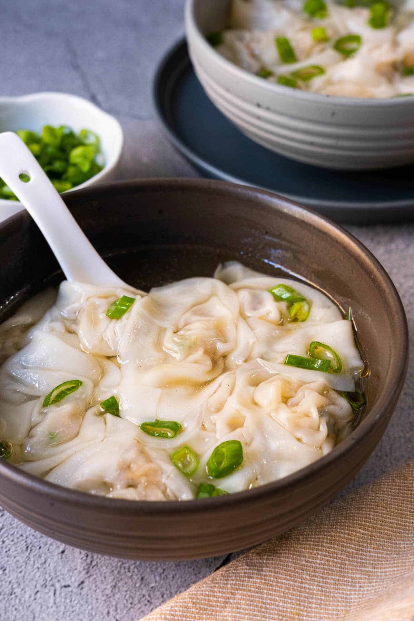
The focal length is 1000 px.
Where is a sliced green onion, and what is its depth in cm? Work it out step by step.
Position in the image: (307, 363)
Opposite edges: (285, 359), (329, 366)
Apparent size = √((329 - 285)² + (366 - 359)²) = 45 px
True size ≈ 1.7 cm
Distance = focal length × true size / apparent size = 1000 × 1.7 / 45 = 37.8 cm
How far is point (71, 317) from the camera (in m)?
0.400
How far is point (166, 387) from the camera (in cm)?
37.0
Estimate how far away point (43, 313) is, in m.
0.407
